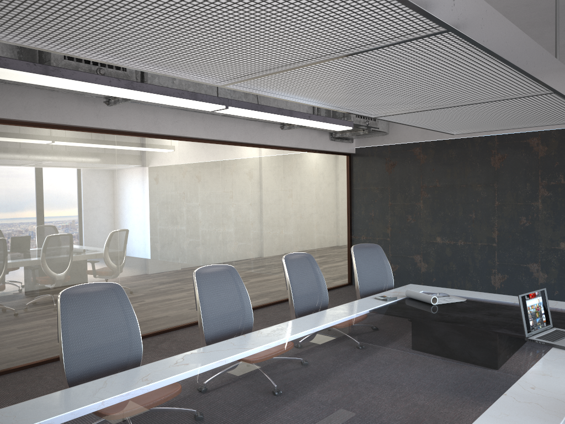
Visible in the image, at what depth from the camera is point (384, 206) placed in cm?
862

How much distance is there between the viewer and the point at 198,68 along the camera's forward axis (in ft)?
8.03

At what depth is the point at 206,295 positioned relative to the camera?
3.42 m

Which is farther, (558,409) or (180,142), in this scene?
(180,142)

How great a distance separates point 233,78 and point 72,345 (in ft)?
5.59

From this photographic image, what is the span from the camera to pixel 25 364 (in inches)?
191

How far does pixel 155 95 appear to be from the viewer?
3.77 meters

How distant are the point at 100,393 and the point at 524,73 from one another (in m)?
2.67

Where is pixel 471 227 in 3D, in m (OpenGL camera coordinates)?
(2.94, -0.24, -7.61)

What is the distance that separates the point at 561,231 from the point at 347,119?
11.0 feet

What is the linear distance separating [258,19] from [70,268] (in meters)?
4.23

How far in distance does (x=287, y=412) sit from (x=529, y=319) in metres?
1.84

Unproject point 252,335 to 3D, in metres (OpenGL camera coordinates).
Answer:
(-0.20, -0.82, -3.24)

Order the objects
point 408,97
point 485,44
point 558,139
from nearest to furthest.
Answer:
point 485,44 → point 408,97 → point 558,139

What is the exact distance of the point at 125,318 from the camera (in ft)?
9.66

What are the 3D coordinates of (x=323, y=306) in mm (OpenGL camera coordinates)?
(365, -840, -4345)

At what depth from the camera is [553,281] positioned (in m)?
6.87

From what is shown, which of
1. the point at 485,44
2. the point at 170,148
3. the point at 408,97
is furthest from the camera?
the point at 170,148

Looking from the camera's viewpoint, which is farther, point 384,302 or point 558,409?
point 384,302

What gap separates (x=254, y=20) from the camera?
5.91 feet

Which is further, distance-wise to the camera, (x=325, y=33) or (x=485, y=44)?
(x=485, y=44)

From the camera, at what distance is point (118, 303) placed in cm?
295

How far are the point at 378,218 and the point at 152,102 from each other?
4.87 m
